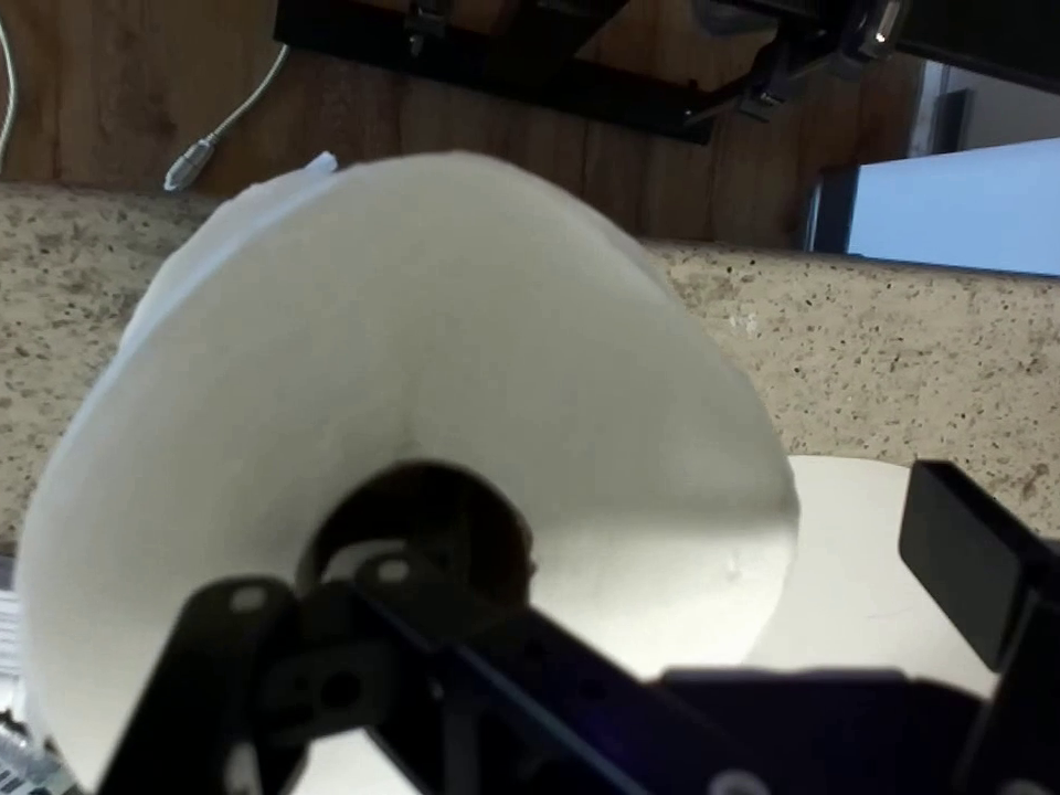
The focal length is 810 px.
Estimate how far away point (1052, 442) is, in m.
0.43
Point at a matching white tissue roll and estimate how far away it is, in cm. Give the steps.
Pixel: (404, 313)
Opposite edges: (28, 509), (739, 372)
Size in pixels = √((739 − 28)² + (509 − 372)²) = 724 px
Actual size ≈ 11.6 cm
Depth = focal length × actual size ÷ size in pixels = 810 × 11.6 ÷ 724 = 13.0 cm
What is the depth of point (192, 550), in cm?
13.1
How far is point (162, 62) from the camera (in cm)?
108.0
